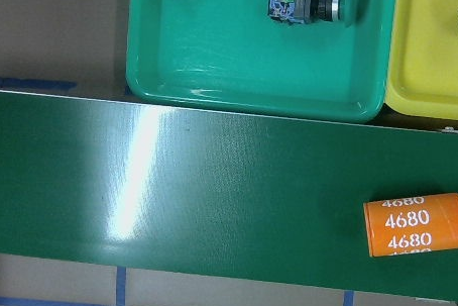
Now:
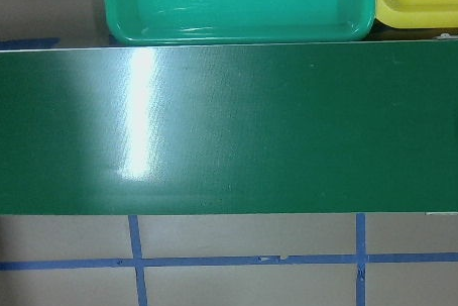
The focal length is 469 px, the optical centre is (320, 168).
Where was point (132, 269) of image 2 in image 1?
out of view
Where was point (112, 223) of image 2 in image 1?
[100, 270]
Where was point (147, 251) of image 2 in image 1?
[131, 302]
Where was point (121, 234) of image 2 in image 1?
[107, 282]
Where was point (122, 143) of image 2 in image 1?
[123, 196]
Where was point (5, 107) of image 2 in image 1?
[14, 147]
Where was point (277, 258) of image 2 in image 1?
out of view
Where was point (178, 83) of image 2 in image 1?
[187, 144]
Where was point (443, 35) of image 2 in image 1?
[447, 129]
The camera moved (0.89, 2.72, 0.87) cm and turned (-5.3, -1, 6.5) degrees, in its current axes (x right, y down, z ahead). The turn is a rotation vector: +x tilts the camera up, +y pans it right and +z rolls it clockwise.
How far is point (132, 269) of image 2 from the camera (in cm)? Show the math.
Same point in image 1: out of view, so can't triangulate
Estimated depth ≈ 52.4 cm
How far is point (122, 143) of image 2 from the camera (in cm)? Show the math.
Same point in image 1: (123, 196)
Lens distortion: small
With the camera's turn undone = (123, 196) rotated by (5.3, 1, -6.5) degrees = (135, 174)
Parallax in y = 174 - 143 = 31 px
Pixels from centre = 174 - 168 = 6 px
Depth = (focal length * move down - pixels from centre * move ahead) / parallax = (469 * 2.72 - 6 * 0.87) / 31 = (1275.68 - 5.22) / 31 = 1270.46 / 31 = 41.0 cm
